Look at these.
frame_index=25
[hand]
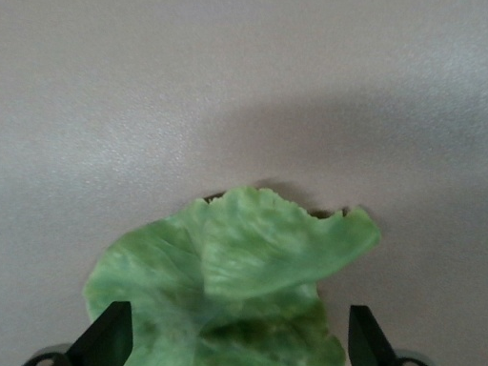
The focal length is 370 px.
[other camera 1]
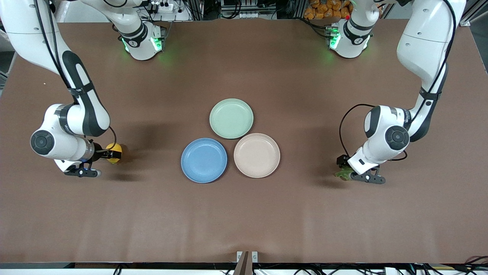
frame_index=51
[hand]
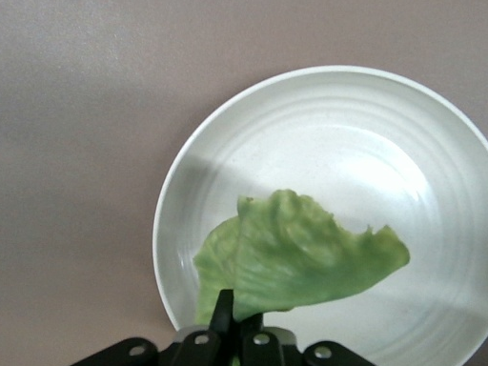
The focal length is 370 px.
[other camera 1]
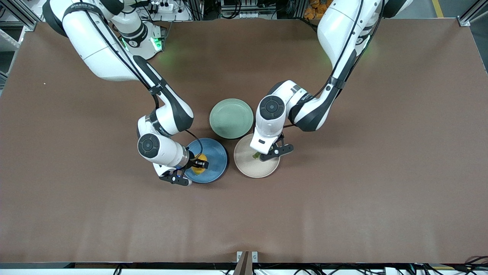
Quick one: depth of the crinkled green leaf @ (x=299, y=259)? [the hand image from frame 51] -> roughly 5.4 inches
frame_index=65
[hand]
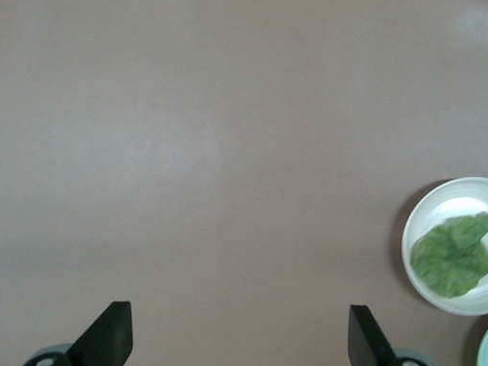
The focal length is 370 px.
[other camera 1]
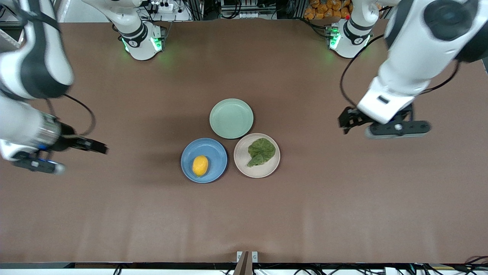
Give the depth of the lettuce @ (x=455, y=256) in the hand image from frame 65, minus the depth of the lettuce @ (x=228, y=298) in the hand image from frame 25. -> 14.8 inches
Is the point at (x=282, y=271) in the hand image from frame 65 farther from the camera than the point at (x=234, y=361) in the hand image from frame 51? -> yep
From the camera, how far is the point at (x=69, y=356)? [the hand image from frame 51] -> roughly 9.9 inches
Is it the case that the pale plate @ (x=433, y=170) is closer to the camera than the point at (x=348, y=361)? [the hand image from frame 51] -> nope
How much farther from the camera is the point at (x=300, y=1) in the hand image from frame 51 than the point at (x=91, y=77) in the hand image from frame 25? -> 1.6 inches
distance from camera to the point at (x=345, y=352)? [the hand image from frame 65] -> roughly 21.9 inches
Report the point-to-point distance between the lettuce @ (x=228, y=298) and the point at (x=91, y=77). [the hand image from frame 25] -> roughly 4.4 inches
